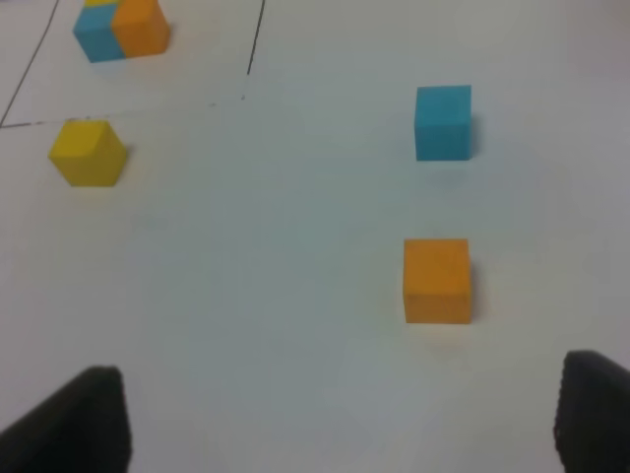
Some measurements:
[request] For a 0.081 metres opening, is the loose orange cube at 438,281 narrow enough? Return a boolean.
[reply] True
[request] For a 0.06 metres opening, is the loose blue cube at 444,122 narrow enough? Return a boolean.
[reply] True
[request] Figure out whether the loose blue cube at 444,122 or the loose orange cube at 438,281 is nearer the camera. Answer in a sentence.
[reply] Between the loose orange cube at 438,281 and the loose blue cube at 444,122, the lens is nearest to the loose orange cube.
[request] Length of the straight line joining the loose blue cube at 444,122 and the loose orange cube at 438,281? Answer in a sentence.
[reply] The direct distance between the loose blue cube at 444,122 and the loose orange cube at 438,281 works out to 134 millimetres.
